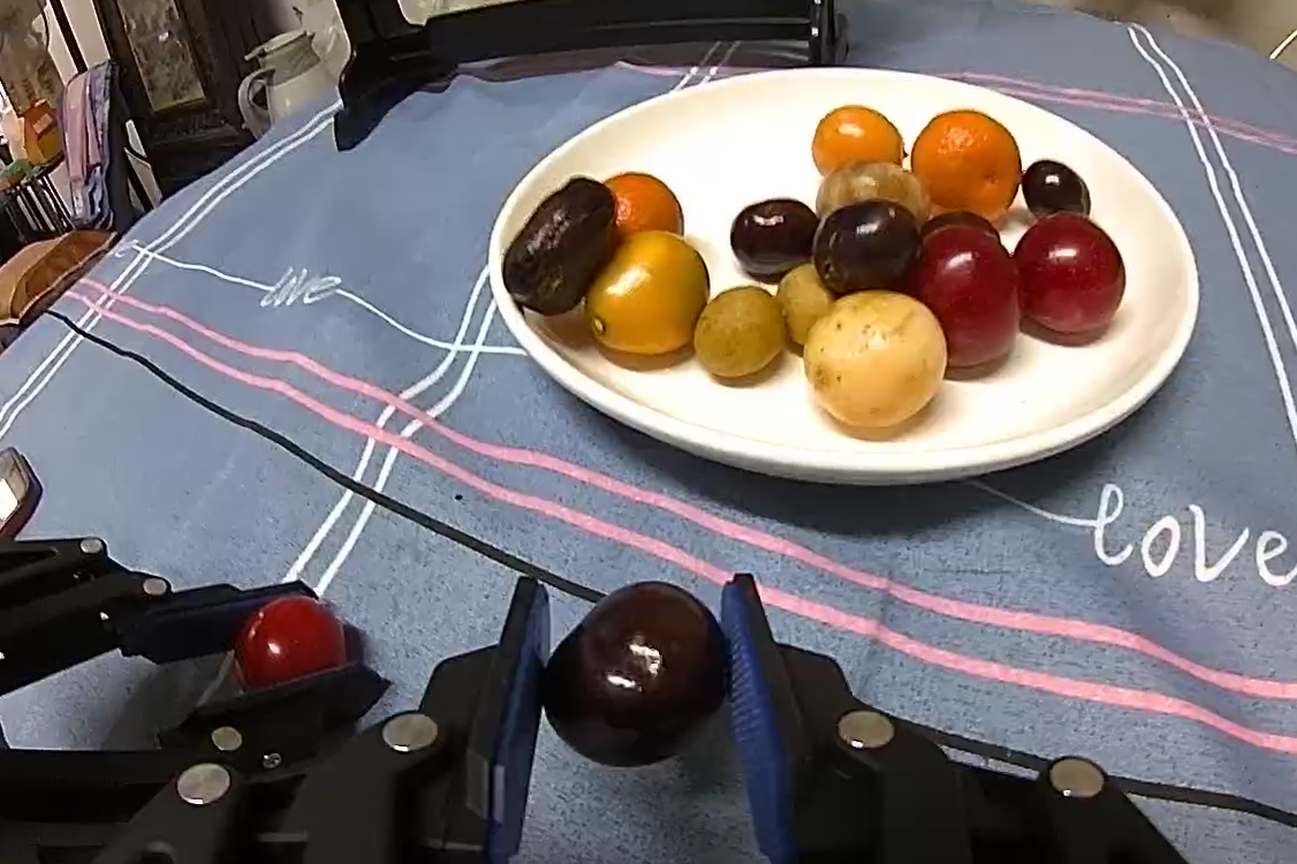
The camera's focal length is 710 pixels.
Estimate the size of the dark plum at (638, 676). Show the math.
True size ~ 2.6 cm
Edge pixels: (580, 620), (696, 732)
Size in pixels = sqrt((696 - 580)**2 + (732 - 620)**2) = 161 px
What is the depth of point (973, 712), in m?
0.138
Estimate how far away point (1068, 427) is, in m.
0.146
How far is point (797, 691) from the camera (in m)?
0.089
